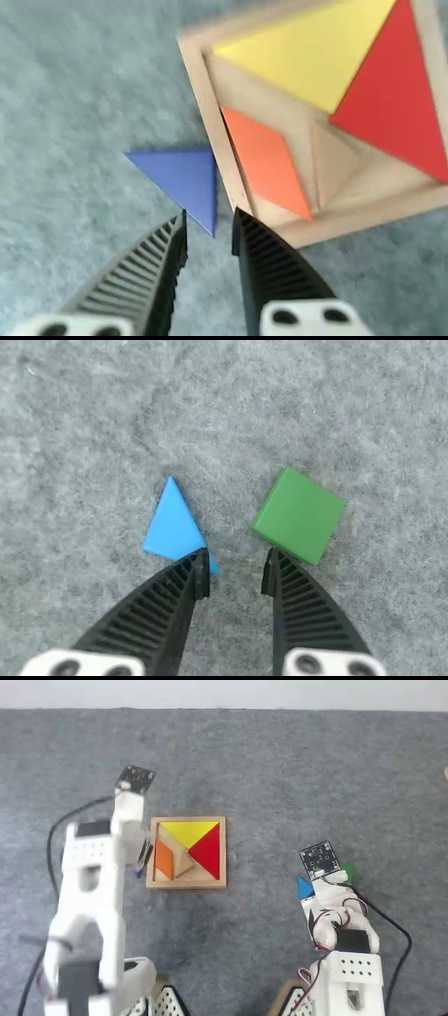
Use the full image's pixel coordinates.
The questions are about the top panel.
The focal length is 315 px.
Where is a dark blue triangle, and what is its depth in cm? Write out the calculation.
Location: (183, 183)
Endpoints: (168, 196), (211, 149)
Apparent span = √((211 - 168)² + (196 - 149)²) = 64 px
Real span ≈ 3.6 cm
Distance from the camera = focal length · real span / apparent span = 315 · 3.6 / 64 = 17.7 cm
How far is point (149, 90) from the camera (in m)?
0.169
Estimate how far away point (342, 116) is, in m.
0.160
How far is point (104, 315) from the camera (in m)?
0.073
